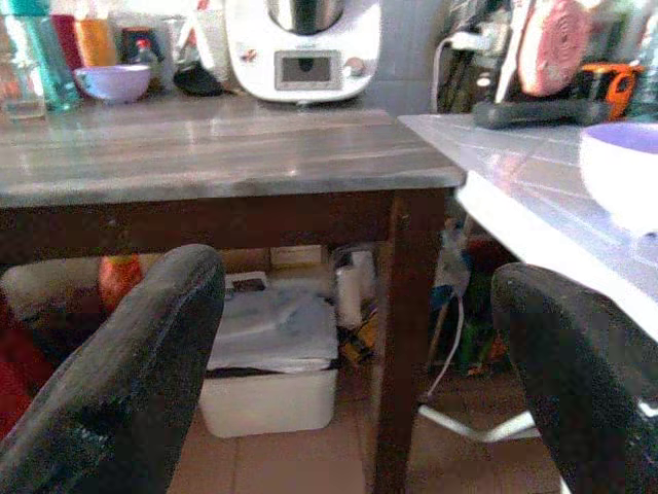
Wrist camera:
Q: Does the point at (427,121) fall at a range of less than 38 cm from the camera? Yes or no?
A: no
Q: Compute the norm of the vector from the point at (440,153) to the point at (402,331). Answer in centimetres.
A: approximately 23.2 cm
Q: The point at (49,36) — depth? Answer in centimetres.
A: approximately 68.7 cm
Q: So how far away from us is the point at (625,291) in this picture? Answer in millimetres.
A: approximately 246 mm
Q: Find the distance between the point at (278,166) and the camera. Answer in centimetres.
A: approximately 44.4 cm
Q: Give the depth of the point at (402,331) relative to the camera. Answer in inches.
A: approximately 21.7 in
